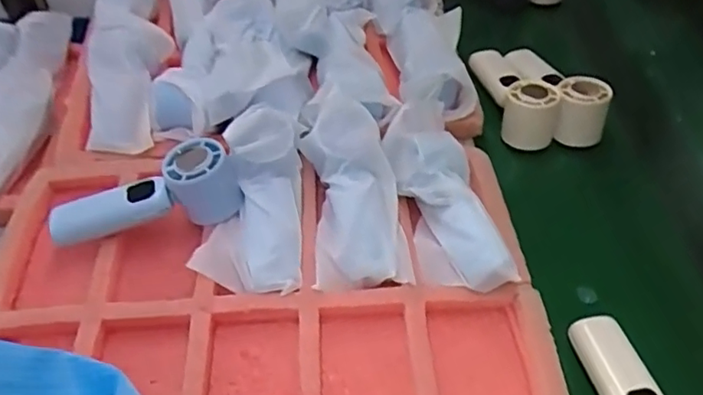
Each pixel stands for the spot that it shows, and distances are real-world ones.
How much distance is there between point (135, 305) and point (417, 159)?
0.849 feet

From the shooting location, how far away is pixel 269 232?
1.565 feet

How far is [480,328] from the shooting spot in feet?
1.53

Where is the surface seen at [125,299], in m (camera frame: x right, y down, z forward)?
(-0.174, 0.079, 0.454)

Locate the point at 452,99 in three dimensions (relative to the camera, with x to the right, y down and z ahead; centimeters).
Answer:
(10.6, -10.3, 61.6)

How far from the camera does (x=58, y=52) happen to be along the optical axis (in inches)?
30.55

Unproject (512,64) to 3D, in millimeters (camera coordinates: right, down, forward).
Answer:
(193, -159, 701)

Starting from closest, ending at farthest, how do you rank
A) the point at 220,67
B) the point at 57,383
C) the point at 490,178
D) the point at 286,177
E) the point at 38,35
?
the point at 57,383, the point at 286,177, the point at 490,178, the point at 220,67, the point at 38,35

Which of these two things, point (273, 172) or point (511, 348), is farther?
point (273, 172)

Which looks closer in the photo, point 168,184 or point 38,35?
point 168,184

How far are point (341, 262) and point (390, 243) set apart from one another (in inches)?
1.67

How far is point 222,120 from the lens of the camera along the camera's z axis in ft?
1.88

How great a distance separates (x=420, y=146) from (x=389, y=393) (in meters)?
0.20

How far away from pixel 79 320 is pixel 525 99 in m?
0.47

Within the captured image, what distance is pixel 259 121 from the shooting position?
0.52m

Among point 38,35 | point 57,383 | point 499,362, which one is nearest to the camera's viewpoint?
point 57,383

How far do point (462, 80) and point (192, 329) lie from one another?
361 mm

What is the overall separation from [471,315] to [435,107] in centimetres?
20.5

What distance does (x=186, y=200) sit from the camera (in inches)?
19.45

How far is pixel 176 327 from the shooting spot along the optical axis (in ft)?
1.49

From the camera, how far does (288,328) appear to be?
1.489 feet

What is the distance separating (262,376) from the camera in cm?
43.1

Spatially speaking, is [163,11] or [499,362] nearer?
[499,362]
